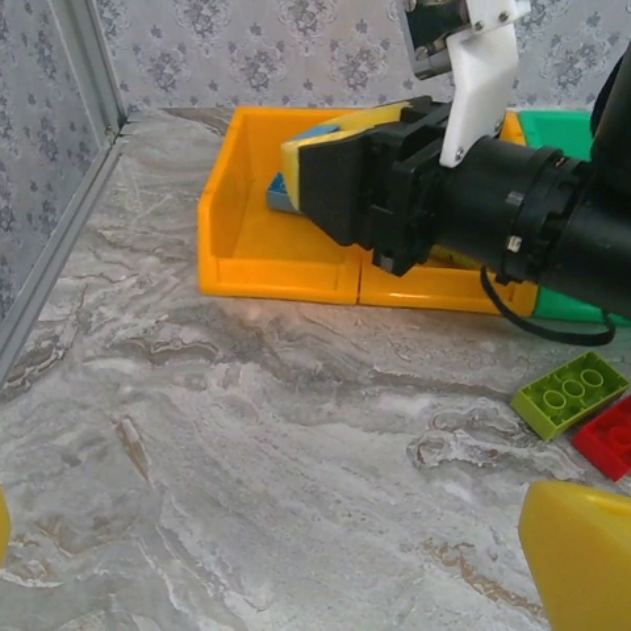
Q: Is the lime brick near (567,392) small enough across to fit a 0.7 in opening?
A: no
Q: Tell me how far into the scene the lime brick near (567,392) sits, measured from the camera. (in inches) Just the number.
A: 13
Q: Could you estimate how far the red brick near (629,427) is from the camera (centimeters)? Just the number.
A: 31
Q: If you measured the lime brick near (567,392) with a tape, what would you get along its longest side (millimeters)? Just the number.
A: 69
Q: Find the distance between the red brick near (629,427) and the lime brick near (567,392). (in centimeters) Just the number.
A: 4
